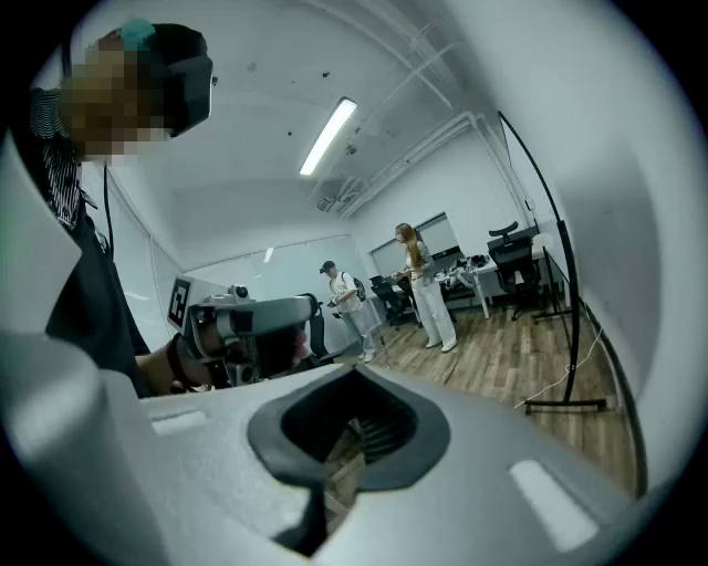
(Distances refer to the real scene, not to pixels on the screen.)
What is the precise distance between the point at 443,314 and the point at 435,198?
2027 millimetres

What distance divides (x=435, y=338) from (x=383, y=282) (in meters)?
1.51

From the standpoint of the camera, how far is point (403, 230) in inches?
73.80

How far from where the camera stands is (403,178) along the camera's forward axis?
111.31 inches

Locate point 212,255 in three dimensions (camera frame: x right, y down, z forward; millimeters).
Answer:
(-2302, -475, 2202)

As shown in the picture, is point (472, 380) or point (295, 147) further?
point (295, 147)

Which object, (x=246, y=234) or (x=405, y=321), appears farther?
(x=405, y=321)

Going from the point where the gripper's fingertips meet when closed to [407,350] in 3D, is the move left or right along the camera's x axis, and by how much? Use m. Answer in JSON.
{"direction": "right", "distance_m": 0.784}

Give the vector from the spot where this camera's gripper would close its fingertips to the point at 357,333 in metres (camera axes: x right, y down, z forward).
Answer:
(0.047, 0.741, 2.587)

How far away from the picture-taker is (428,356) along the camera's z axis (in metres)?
1.97

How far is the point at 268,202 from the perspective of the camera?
2857 mm

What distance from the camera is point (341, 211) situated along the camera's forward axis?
146.97 inches

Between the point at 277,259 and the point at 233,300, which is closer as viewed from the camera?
the point at 233,300

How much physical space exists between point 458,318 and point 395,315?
52.79 inches

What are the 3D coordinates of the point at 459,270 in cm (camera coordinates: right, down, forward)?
(151.8, -21.8, 220.4)

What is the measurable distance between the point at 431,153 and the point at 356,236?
7.798ft

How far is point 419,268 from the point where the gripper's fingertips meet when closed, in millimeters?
1935

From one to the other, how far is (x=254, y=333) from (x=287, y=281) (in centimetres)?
295.8

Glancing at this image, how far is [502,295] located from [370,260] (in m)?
2.81

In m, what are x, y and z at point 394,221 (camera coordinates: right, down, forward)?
(0.804, -1.316, 3.282)

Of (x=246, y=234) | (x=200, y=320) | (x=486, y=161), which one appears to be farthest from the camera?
(x=246, y=234)

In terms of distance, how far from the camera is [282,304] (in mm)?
158

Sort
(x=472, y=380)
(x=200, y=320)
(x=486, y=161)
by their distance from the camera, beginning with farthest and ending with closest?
(x=486, y=161)
(x=472, y=380)
(x=200, y=320)

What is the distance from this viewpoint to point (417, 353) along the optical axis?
2160 millimetres

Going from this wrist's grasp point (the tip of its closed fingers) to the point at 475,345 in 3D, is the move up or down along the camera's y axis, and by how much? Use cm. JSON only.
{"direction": "down", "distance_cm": 67.4}

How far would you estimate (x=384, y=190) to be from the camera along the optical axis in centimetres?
319.1

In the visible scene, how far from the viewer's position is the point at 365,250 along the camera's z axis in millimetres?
3969
